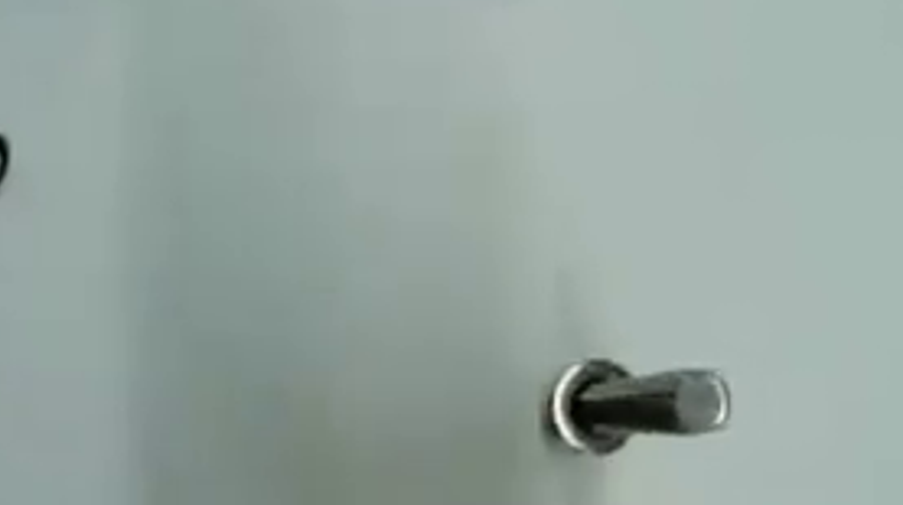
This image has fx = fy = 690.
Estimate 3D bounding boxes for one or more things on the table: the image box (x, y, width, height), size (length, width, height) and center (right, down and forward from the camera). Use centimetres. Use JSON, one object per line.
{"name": "silver metal bolt", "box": [544, 358, 186, 98], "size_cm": [1.9, 1.5, 6.0], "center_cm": [3.0, 2.5, 11.6]}

